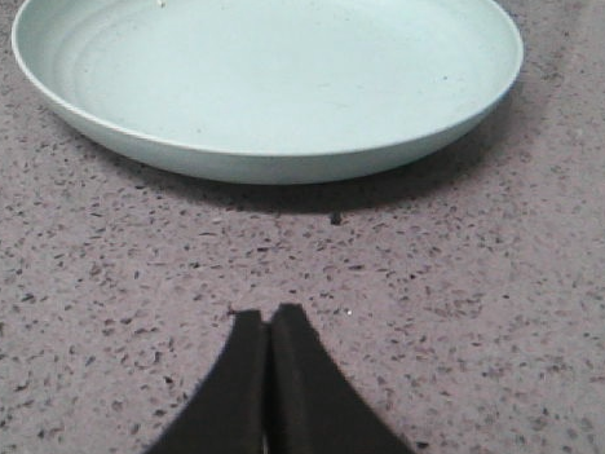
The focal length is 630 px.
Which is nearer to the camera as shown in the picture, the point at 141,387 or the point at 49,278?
the point at 141,387

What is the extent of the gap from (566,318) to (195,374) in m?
0.102

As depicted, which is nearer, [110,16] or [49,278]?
[49,278]

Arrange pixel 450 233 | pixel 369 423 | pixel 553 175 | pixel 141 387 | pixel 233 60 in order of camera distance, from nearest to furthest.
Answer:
1. pixel 369 423
2. pixel 141 387
3. pixel 450 233
4. pixel 553 175
5. pixel 233 60

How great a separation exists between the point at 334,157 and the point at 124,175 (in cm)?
7.7

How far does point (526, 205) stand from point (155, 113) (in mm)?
139

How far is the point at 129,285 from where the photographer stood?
0.179 m

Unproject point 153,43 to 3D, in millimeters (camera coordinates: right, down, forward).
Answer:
(-68, -84, 281)

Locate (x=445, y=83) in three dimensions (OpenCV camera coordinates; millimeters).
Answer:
(60, -61, 267)

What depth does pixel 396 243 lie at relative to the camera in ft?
0.652

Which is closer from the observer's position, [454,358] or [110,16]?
[454,358]

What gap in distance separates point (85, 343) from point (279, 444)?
0.086 m

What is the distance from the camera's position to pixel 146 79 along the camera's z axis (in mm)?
257

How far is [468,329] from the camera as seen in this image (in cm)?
17.5

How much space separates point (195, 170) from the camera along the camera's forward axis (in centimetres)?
19.4

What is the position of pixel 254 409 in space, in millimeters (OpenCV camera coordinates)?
(-6, 23, 81)

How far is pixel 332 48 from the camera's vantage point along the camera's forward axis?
286 mm

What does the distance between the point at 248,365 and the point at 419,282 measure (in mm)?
103

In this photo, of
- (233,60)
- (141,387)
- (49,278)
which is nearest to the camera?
(141,387)

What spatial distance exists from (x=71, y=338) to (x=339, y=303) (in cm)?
7.2

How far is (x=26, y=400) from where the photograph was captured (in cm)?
15.1

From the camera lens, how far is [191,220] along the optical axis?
0.200 m

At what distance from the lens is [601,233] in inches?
8.20
